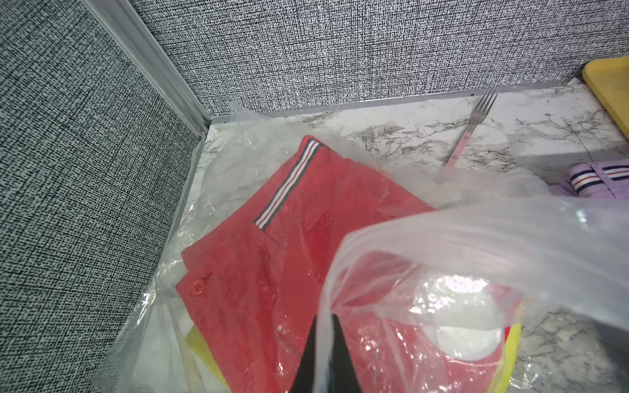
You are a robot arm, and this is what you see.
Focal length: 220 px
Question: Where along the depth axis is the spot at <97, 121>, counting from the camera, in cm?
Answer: 33.5 cm.

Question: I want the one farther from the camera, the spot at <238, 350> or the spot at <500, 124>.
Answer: The spot at <500, 124>.

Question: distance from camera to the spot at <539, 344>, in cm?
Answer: 26.0 cm.

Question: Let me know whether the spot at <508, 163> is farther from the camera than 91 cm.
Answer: Nope.

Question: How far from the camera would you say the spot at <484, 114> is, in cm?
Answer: 41.2 cm.

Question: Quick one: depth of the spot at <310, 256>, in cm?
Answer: 22.1 cm.

